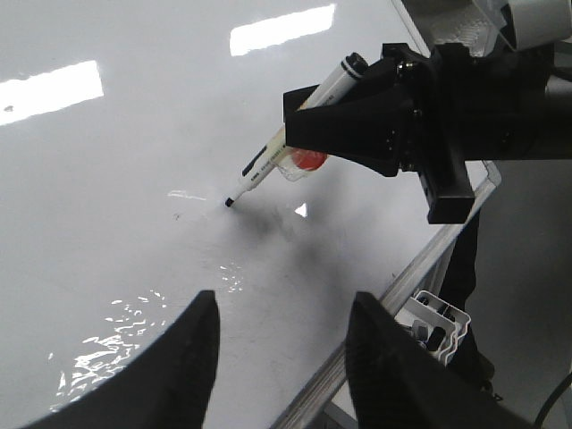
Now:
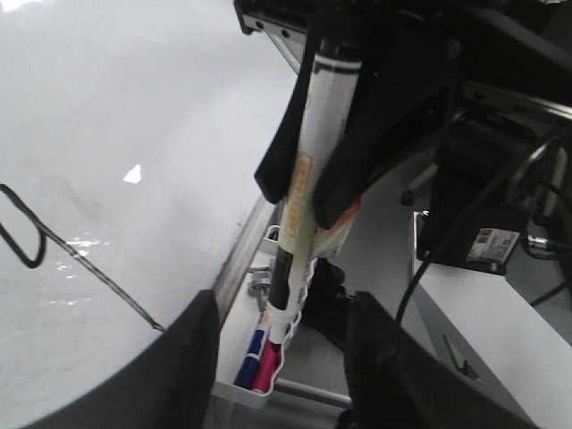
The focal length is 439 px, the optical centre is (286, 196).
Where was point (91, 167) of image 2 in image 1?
[294, 200]
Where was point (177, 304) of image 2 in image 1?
[330, 323]
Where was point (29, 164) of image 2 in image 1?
[257, 189]
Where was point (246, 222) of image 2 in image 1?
[400, 275]
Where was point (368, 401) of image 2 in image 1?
on the gripper
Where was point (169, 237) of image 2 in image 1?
[335, 268]
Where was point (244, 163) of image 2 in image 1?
[409, 222]
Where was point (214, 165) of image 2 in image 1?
[383, 219]
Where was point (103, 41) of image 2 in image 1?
hidden
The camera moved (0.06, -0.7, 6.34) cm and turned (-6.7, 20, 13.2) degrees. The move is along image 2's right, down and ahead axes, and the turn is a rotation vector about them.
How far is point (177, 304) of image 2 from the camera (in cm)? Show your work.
In image 1: (330, 323)
Lens distortion: small
With the camera's turn undone = (330, 323) rotated by (6.7, -20, -13.2) degrees = (199, 275)
Parallax in y = 275 - 304 = -29 px
Pixels from centre = 275 - 196 = 79 px
Depth = (focal length * move down - pixels from centre * move ahead) / parallax = (439 * (-0.7) - 79 * 6.34) / (-29) = (-307.3 - 500.86) / (-29) = -808.16 / (-29) = 27.9 cm
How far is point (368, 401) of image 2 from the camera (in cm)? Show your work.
In image 1: it moves with the camera, so can't triangulate
Depth by eye ≈ 9.2 cm
